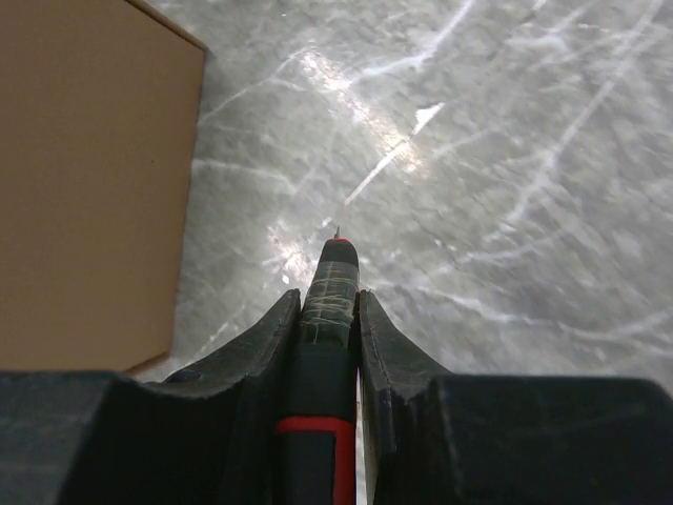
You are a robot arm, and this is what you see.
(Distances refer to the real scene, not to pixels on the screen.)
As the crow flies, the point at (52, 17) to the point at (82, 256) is 13.0 centimeters.
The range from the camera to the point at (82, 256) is 25.2 centimeters.
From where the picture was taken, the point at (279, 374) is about 9.7 centimeters away.
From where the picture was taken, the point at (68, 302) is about 24.9 centimeters away.
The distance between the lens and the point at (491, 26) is 27.9 centimeters.
